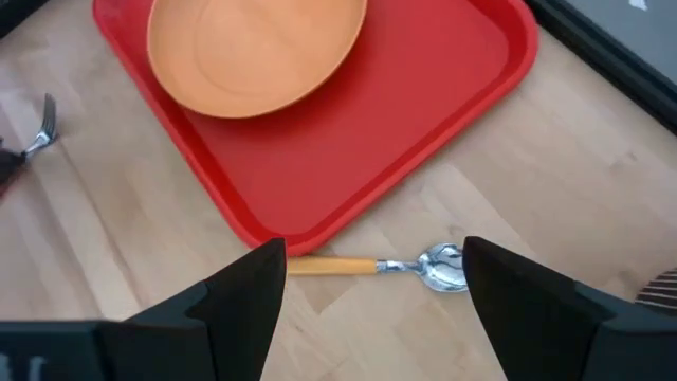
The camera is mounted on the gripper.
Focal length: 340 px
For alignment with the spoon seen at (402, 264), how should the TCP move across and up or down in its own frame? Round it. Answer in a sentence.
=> In the gripper frame, pointing the fingers straight at the spoon seen at (402, 264) calls for a shift of 2 inches right and 5 inches down.
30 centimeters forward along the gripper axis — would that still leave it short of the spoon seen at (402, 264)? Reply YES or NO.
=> NO
